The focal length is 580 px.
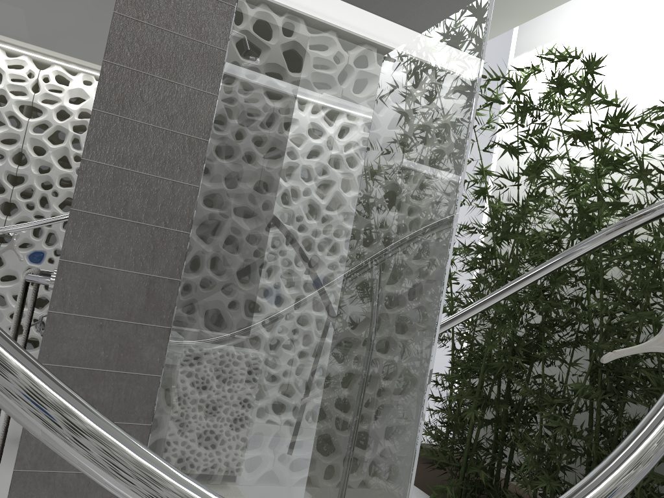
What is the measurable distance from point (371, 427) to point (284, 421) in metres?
0.30

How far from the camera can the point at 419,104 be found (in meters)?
1.92

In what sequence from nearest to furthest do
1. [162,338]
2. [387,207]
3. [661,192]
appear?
[162,338]
[387,207]
[661,192]

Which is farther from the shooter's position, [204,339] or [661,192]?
[661,192]

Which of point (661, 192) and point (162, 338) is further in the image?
point (661, 192)

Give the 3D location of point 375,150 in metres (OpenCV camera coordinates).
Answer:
(0.14, -0.32, 1.85)

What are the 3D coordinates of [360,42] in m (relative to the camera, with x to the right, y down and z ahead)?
(0.09, -0.66, 1.82)

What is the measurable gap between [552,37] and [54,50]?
4.95m

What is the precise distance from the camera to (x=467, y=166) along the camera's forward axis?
10542 mm

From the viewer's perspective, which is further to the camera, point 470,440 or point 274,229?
point 470,440

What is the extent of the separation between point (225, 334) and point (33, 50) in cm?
514

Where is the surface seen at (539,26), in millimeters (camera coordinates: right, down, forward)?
(2260, -2415, 6253)

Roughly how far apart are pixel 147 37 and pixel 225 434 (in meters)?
1.13

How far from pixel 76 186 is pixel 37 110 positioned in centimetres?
575

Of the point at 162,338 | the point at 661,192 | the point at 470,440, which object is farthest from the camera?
the point at 470,440

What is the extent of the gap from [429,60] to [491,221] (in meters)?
2.39

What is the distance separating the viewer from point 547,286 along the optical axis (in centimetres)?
450

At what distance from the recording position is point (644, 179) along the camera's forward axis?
338 cm

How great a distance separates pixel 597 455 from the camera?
13.1 ft

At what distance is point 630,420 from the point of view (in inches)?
165

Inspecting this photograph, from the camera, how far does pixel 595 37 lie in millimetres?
5497

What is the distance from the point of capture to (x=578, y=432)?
3.99m

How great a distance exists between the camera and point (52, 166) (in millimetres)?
5667
